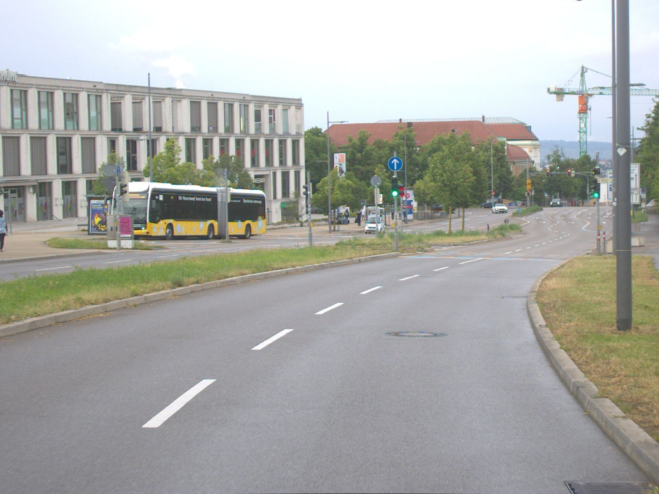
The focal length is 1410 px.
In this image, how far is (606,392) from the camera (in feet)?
39.3

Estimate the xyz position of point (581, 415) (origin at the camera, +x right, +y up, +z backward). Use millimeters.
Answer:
(2004, -1335, -11189)

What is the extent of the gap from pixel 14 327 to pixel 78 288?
7620mm

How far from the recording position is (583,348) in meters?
16.0

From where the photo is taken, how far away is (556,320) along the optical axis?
20.5 m

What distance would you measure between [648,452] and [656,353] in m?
6.09

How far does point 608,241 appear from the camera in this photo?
54.4 metres

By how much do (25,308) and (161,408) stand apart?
9777 mm

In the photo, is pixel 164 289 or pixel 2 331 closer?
pixel 2 331

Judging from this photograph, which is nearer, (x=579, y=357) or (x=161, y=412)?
(x=161, y=412)

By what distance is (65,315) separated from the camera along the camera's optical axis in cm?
1998

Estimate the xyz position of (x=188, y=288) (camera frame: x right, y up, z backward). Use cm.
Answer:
(-270, -80, -2714)

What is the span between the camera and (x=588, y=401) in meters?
11.8

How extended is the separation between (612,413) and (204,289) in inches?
702

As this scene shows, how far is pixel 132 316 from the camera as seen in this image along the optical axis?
21484 mm

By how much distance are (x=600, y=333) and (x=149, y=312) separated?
27.3 feet

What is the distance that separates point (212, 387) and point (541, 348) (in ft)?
19.0

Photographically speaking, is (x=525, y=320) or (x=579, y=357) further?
(x=525, y=320)

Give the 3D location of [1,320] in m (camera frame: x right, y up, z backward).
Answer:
(-4.25, -0.95, -18.40)

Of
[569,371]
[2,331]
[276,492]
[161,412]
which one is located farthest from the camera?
[2,331]

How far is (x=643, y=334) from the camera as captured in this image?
17.1m

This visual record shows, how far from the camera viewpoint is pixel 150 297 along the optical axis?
24.3 m

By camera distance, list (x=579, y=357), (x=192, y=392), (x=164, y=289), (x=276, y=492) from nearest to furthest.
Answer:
(x=276, y=492)
(x=192, y=392)
(x=579, y=357)
(x=164, y=289)
